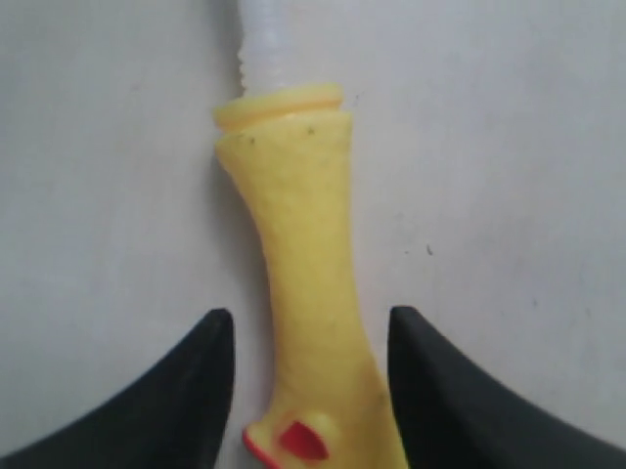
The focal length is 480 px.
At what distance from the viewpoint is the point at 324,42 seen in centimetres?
15.8

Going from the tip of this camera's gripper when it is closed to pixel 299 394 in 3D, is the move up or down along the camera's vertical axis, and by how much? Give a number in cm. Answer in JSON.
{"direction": "down", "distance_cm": 1.9}

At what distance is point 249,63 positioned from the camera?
13.5 cm

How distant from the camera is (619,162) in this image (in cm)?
16.4

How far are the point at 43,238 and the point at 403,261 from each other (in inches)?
4.66

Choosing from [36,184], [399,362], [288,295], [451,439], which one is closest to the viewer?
[451,439]

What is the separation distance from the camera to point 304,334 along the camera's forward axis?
13.4 cm

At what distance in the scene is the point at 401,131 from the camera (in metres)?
0.160

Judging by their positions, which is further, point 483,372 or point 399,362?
point 399,362

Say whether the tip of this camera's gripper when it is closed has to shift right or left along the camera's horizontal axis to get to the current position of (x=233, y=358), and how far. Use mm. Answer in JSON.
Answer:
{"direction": "left", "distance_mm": 18}

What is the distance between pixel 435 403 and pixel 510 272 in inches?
3.64

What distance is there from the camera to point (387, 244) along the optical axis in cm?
16.2

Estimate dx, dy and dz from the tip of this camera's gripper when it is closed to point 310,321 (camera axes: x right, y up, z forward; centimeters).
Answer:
(0.0, 0.2, 1.3)

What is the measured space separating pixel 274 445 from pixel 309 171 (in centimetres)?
8.1

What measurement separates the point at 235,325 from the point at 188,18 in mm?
102

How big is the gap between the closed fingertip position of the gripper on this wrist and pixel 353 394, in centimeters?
2.6

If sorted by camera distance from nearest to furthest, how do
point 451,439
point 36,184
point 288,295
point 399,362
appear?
point 451,439 < point 399,362 < point 288,295 < point 36,184

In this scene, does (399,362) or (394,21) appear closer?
(399,362)

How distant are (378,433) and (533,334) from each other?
68mm

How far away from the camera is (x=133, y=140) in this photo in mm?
157

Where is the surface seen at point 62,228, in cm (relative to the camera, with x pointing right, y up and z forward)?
(-8.1, -0.5, 15.8)

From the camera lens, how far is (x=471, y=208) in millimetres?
162

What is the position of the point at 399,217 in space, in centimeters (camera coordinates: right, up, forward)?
(2.9, -0.1, 16.1)

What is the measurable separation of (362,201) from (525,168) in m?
0.056

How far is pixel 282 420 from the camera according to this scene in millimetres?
139

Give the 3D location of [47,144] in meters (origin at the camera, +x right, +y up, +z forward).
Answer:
(-0.085, 0.022, 0.156)

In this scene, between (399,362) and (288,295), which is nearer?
(399,362)
